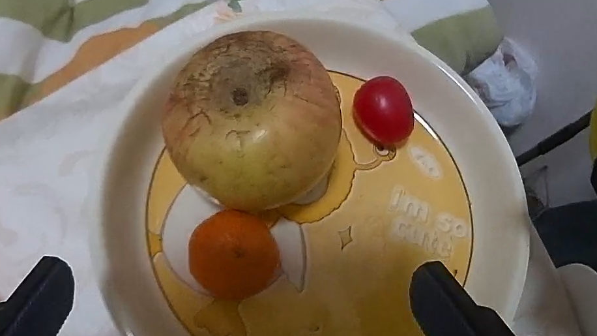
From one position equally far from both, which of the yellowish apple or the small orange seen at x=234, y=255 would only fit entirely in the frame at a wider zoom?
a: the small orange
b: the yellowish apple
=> b
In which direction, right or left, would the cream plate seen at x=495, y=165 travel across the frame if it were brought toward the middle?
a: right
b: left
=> b
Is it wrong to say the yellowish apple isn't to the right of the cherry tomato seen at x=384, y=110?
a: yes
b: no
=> b
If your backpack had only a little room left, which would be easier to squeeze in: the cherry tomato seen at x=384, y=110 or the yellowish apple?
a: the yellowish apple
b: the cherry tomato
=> b
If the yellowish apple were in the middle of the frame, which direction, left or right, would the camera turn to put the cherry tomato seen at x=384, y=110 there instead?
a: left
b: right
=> b
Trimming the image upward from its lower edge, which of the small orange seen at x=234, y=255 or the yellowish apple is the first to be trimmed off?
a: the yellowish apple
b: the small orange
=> b
